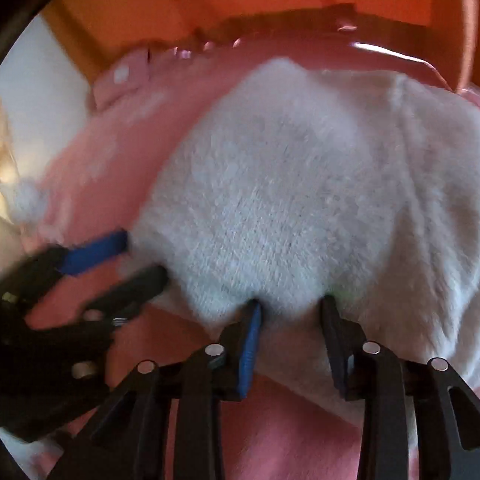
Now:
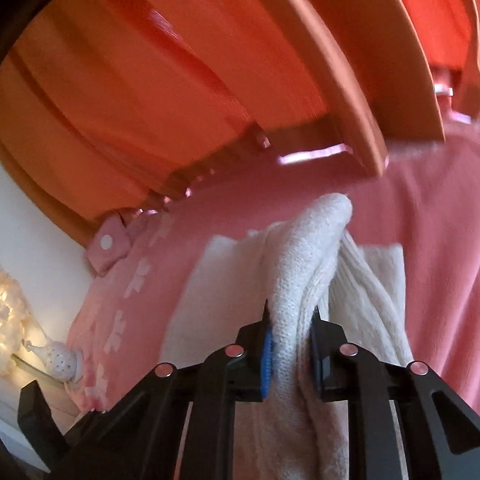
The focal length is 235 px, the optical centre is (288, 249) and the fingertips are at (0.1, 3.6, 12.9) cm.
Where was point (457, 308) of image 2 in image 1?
out of view
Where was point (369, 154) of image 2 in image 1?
[458, 73]
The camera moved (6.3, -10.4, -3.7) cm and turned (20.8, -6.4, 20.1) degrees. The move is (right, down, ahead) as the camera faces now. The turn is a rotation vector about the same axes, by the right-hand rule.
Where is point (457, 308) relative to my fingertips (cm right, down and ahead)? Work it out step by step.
In image 1: out of view, so can't triangulate
Depth by eye: about 16.3 cm
Right of the camera: about 15.0 cm
Down from the camera: about 5.2 cm
From the fingertips = (right, down, depth) - fingertips = (15.0, 5.2, 16.3) - (0.1, 3.6, 12.9) = (14.9, 1.6, 3.4) cm
Between the fingers? no
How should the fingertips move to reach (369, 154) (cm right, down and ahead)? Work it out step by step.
In image 1: (458, 73)
Lens distortion: too large to triangulate
Depth by eye: about 29.1 cm
Right of the camera: about 11.2 cm
Down from the camera: about -13.1 cm
From the fingertips = (right, down, depth) - fingertips = (11.2, -13.1, 29.1) - (0.1, 3.6, 12.9) = (11.1, -16.7, 16.2) cm
Between the fingers? no
